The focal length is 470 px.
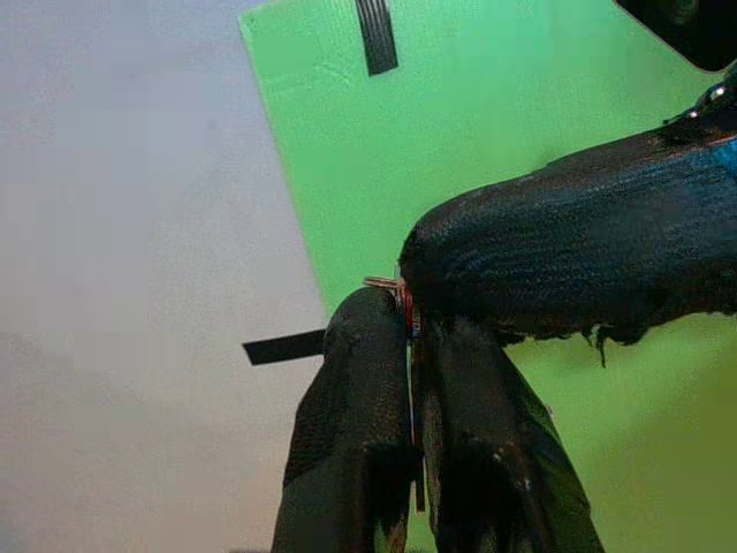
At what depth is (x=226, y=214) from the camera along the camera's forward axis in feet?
0.976

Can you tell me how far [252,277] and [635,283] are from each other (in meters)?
0.261

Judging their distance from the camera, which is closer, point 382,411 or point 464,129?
point 382,411

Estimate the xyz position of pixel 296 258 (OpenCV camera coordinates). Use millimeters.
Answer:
(-48, -11, 298)

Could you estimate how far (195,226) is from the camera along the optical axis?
0.302 meters

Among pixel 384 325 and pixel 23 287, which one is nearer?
pixel 384 325

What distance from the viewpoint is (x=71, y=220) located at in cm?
31.2

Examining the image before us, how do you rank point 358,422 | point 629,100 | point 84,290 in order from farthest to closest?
point 84,290 > point 629,100 > point 358,422

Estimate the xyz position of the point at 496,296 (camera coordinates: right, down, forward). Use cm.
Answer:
(2.1, 0.3, 7.8)

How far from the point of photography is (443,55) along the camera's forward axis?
0.258 metres

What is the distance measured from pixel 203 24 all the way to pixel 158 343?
0.683 ft

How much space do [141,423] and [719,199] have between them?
1.239 ft

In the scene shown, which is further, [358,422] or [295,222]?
[295,222]

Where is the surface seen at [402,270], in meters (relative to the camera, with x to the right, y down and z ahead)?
(0.005, -0.001, 0.085)

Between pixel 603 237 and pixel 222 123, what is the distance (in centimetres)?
25.9

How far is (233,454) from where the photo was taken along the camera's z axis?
34.6cm

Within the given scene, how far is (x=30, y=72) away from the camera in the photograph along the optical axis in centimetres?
28.7

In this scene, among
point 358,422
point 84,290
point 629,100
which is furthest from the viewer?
point 84,290

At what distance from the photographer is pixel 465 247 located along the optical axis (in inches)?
3.03

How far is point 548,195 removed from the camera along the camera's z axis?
0.075 metres

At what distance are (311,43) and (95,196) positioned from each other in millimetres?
172

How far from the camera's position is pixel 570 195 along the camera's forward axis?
7.4 centimetres

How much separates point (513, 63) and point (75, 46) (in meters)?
0.257
